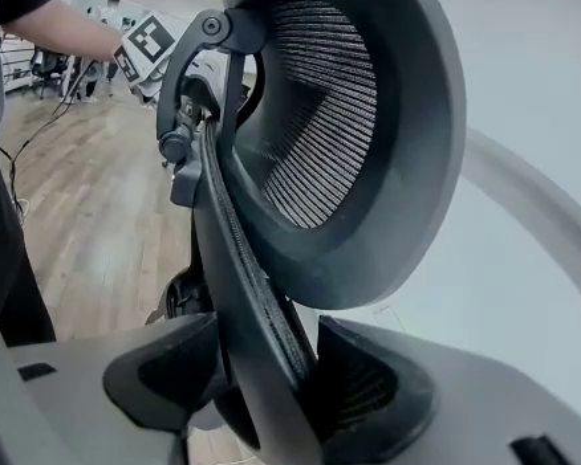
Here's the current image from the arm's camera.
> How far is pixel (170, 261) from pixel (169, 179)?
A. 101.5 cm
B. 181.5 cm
A
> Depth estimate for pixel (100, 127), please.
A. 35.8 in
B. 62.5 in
B
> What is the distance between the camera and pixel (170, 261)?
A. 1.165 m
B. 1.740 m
A
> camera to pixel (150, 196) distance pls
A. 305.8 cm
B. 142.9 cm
B
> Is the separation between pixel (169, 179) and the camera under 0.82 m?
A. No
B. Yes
A
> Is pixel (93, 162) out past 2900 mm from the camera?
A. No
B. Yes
A
